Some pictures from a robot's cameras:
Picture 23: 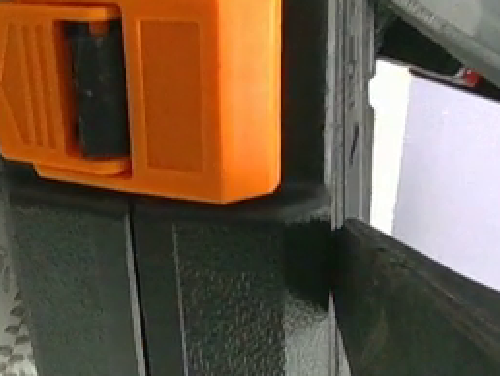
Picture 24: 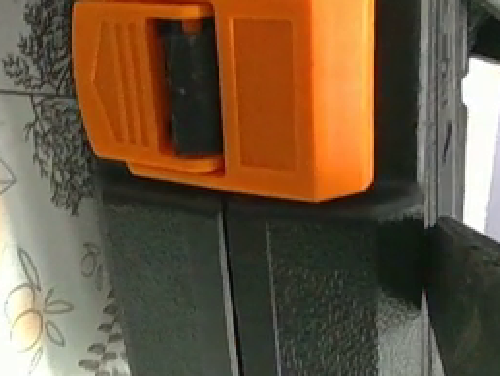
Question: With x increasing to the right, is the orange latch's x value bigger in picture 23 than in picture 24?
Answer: no

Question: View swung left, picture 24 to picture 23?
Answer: no

